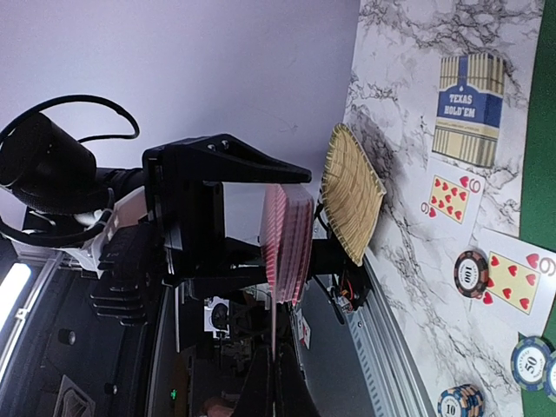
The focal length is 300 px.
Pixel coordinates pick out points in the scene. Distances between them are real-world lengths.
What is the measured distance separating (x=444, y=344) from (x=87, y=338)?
4.060 meters

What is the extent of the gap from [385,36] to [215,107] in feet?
1.108

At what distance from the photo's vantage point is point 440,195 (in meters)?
0.264

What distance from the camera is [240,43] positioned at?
48.7 centimetres

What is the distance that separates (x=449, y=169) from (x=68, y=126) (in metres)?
0.681

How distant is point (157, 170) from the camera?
0.582ft

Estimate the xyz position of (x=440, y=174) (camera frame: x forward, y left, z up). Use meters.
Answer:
(0.264, -0.168, 0.032)

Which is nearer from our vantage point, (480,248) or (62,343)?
(480,248)

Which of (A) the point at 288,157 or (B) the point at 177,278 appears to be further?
(A) the point at 288,157

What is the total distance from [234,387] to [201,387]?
0.377 metres

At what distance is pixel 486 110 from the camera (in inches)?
6.96

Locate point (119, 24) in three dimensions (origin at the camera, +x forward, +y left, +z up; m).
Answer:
(0.429, 0.276, 0.331)

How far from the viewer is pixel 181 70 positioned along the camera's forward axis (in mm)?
503

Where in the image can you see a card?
[274, 314]

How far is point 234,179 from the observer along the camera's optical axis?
6.83 inches

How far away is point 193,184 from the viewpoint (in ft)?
0.627

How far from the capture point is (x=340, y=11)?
46.2 centimetres

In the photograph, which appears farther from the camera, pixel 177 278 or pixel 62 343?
pixel 62 343
